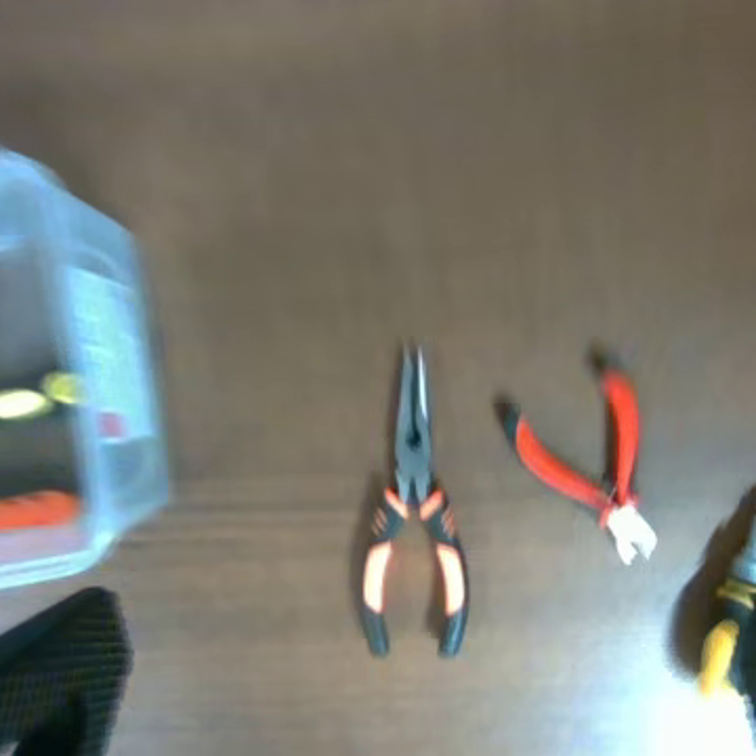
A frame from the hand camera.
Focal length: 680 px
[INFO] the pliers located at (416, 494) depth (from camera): 14.8 in.
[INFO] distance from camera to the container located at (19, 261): 15.5 in.
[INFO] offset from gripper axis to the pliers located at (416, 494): Left: 0.4 in, down: 5.7 in.
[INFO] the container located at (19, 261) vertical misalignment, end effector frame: Down: 1.3 in.
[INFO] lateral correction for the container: Left: 9.5 in.
